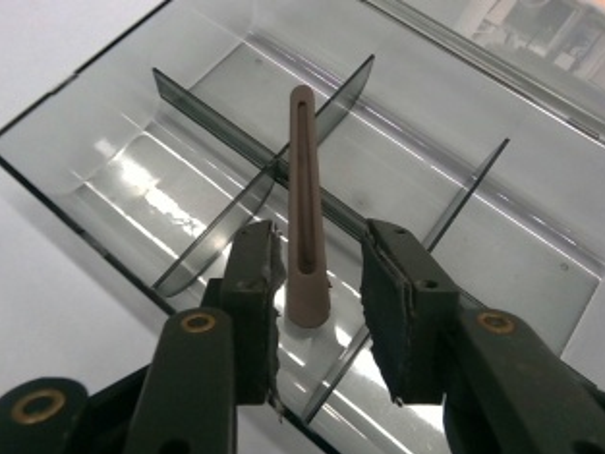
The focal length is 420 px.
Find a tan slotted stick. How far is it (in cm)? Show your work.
Location: (304, 211)
Edges: (307, 87), (307, 327)
Size in the image = 327 - 87 = 240 px
Real size ≈ 8.0 cm
Distance from the camera = focal length × real size / size in the image = 420 × 8.0 / 240 = 14.0 cm
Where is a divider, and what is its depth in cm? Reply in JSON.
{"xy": [205, 114], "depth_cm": 15.9}
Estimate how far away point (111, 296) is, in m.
0.15
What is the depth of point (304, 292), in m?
0.14
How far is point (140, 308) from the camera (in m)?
0.15
